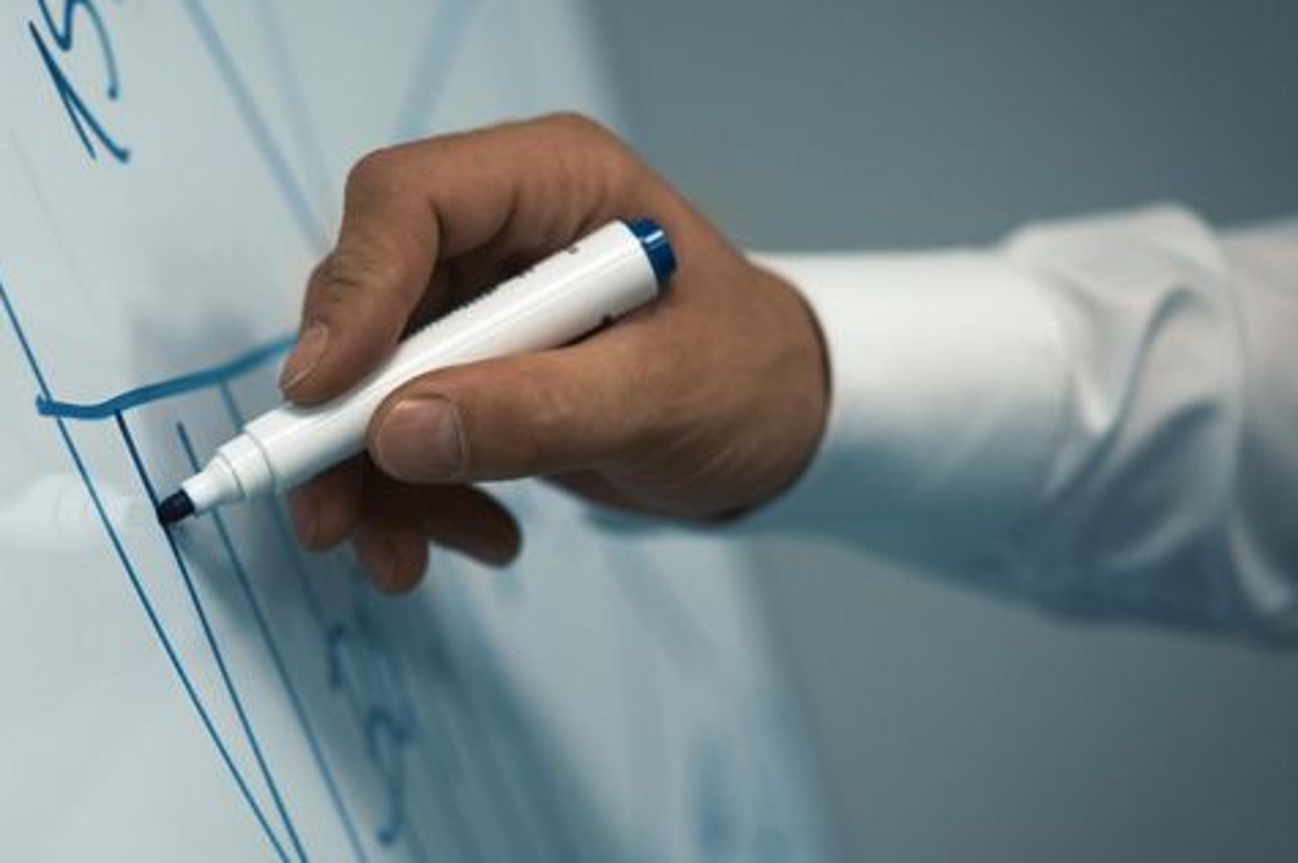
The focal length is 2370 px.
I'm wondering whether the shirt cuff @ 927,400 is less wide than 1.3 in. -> No.
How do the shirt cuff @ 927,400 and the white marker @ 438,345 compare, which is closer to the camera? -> The white marker.
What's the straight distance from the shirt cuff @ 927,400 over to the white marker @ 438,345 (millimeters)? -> Around 197 mm.
